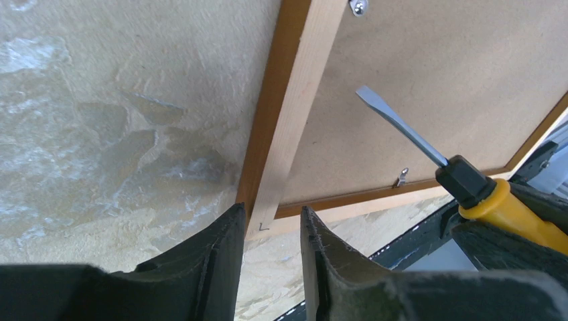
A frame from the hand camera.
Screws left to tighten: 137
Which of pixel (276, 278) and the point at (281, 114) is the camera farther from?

Pixel (276, 278) is the more distant one.

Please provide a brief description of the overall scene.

A flat panel edged with brown strips that meet at a corner lies on a mottled, stone-like surface, with small metal pieces fixed near its edges. A tool with a metal shaft and a yellow and black handle extends over the panel from the right. Two dark gripper fingers are visible at the bottom, near the corner.

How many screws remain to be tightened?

There are 137 screws left to tighten.

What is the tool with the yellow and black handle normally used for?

Turning screws.

